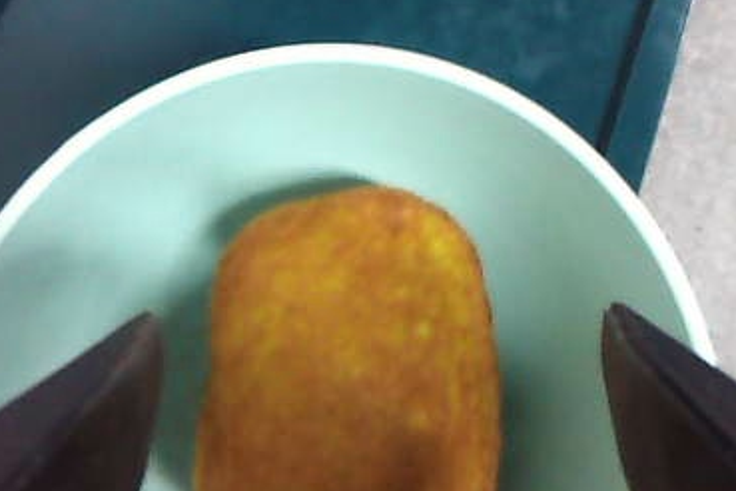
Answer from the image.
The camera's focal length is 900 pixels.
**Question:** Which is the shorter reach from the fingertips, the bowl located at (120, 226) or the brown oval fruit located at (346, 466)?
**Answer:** The brown oval fruit

